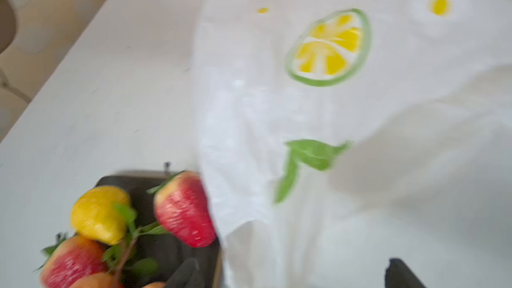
required jaw opening for the yellow fruit at pixel (97, 220) = 2.1 inches
nearer to lens (the plastic bag / the yellow fruit at pixel (97, 220)) = the plastic bag
depth to the red fruit at pixel (182, 215) = 11.1 inches
